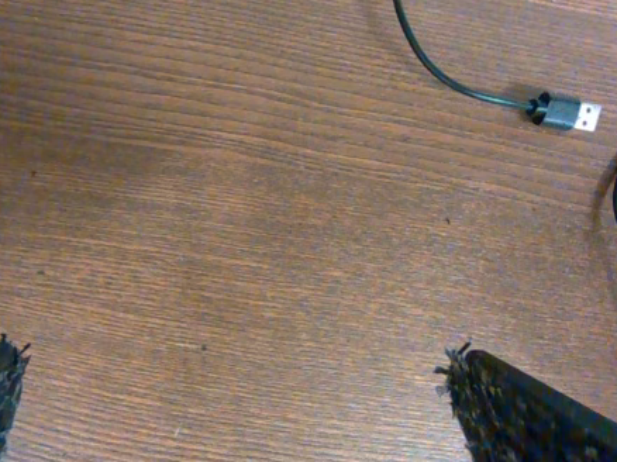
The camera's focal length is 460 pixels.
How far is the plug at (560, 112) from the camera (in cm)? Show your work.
Real size ~ 3.1 cm
Opposite edges: (531, 106), (597, 120)
Apparent size = sqrt((597 - 531)**2 + (120 - 106)**2) = 67 px
Depth = focal length * real size / apparent size = 460 * 3.1 / 67 = 21.3 cm
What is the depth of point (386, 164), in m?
0.207
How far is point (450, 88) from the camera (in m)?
0.217
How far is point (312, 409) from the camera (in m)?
0.184
